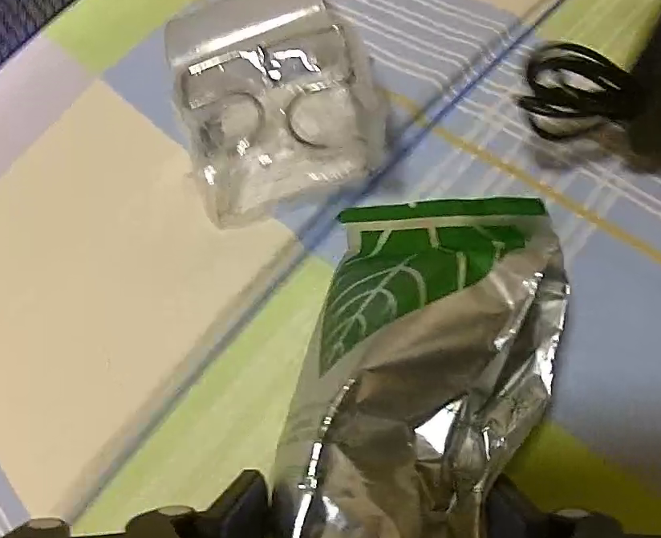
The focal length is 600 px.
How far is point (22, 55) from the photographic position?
33.4cm

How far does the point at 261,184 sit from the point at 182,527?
5.85 inches

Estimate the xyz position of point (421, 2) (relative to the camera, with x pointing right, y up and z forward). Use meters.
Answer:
(0.041, 0.129, 0.266)

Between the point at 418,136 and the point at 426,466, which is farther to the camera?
the point at 418,136

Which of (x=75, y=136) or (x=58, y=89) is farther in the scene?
(x=58, y=89)

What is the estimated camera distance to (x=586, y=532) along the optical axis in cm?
8.5

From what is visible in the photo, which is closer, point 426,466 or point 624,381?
point 426,466

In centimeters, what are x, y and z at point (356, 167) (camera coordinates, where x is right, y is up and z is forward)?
(0.9, 3.7, 21.8)

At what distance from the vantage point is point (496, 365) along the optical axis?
0.13m

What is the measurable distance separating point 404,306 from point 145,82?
0.683 feet

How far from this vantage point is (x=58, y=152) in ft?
0.90

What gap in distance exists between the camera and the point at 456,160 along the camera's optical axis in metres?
0.22

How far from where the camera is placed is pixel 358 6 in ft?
0.90

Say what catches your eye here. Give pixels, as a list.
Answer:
- cable [578, 89]

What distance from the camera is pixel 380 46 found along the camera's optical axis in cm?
25.6

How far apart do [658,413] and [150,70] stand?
10.70 inches

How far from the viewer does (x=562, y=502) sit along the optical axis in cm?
15.2

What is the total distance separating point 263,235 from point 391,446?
0.376ft
